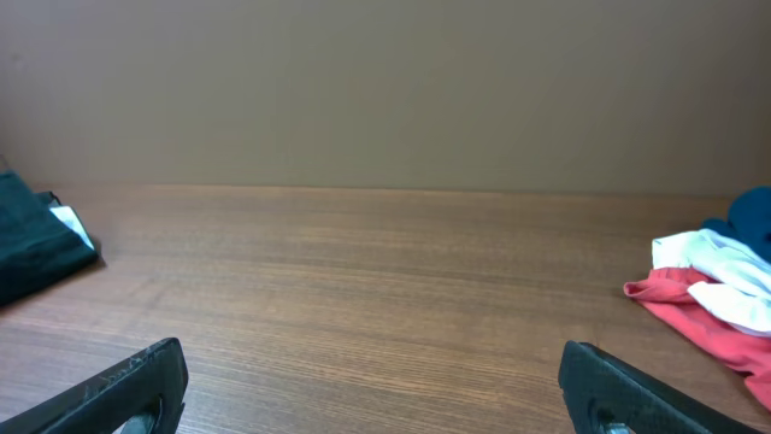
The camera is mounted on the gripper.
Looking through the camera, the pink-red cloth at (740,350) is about 11.5 inches away.
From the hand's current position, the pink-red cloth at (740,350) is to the right.
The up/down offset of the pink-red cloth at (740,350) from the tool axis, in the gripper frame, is 5.6 inches down.
